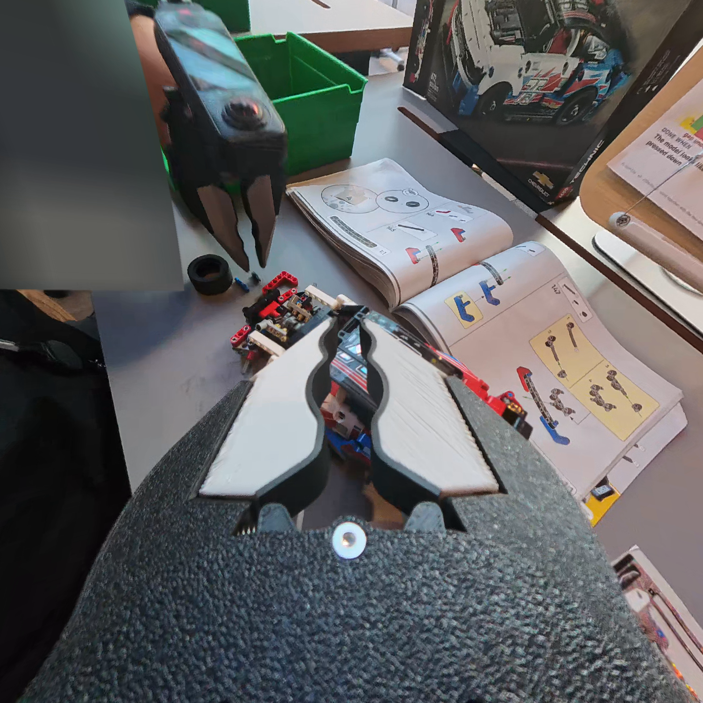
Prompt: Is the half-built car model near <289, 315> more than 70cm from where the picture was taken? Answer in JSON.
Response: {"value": false}

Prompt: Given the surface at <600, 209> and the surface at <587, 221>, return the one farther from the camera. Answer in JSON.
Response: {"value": "surface at <587, 221>"}

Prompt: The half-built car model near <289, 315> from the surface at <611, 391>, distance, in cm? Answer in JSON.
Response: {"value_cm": 33.9}

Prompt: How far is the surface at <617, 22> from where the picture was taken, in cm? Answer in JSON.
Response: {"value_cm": 33.4}

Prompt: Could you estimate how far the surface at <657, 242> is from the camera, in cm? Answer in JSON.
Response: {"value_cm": 31.5}

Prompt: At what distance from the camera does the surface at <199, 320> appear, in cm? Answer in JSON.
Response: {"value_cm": 31.5}

